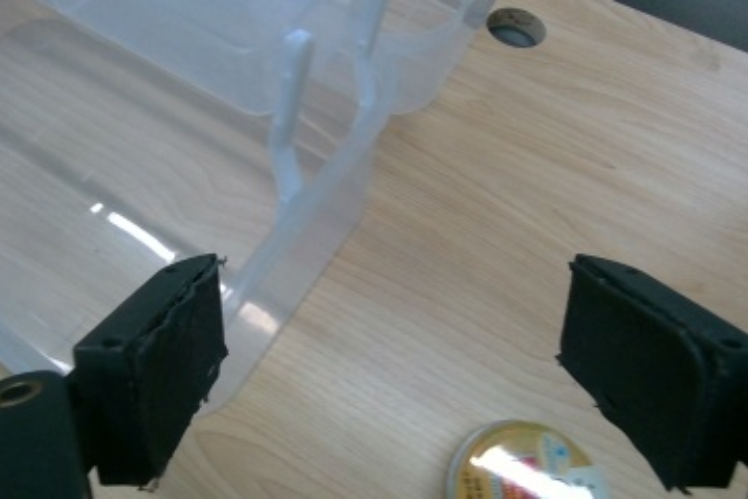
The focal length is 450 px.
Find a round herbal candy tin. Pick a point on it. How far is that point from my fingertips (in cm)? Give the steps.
Where the fingertips would meet: at (390, 275), depth ≈ 11.2 cm
Round herbal candy tin: at (518, 462), depth ≈ 20.2 cm
Ahead = object depth - fingertip depth = 20.2 - 11.2 = 9.0 cm
Right of the fingertips ≈ 6.5 cm
Down from the fingertips ≈ 9.0 cm
Straight-line distance = √(ahead² + right² + down²) = √(9.0² + 6.5² + 9.0²) = 14.3 cm
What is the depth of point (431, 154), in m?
0.308
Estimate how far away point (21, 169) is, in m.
0.286
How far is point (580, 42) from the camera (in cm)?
36.8
